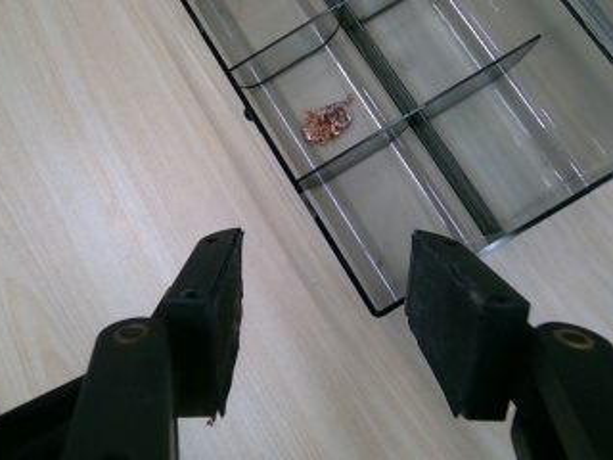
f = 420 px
Of the spot at pixel (368, 104) and the spot at pixel (200, 378), the more distant from the viewpoint is the spot at pixel (368, 104).
The distance between the lens and the spot at pixel (66, 123) is 0.21 m.
The spot at pixel (142, 255) sits 0.20 m from the camera.
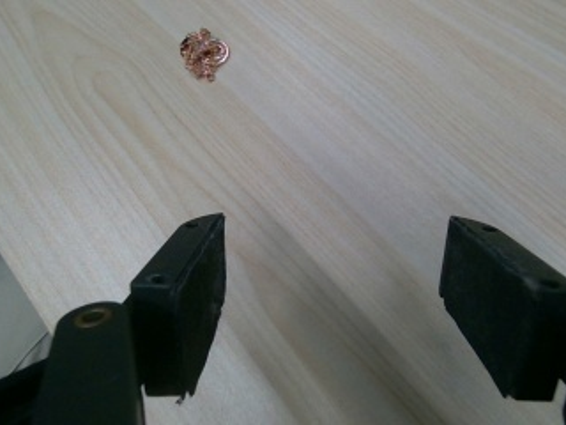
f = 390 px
Of the spot at pixel (6, 202) and the spot at pixel (179, 259), the more distant from the viewpoint is the spot at pixel (6, 202).
The distance between the lens and the spot at pixel (382, 264) is 0.13 m.
The spot at pixel (9, 192) sits 0.15 m from the camera.
